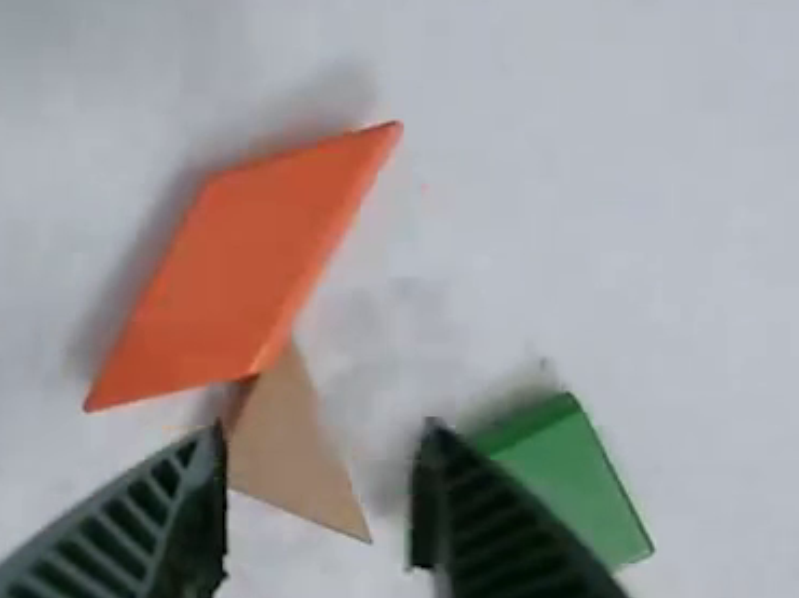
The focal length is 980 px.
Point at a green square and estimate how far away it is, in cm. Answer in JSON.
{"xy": [549, 447], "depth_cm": 18.4}
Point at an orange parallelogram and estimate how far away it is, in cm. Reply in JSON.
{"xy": [262, 232], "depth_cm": 16.8}
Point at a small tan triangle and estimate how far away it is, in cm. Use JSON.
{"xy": [286, 460], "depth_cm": 18.5}
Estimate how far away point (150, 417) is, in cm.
19.0
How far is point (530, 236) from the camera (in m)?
0.186
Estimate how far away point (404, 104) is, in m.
0.179
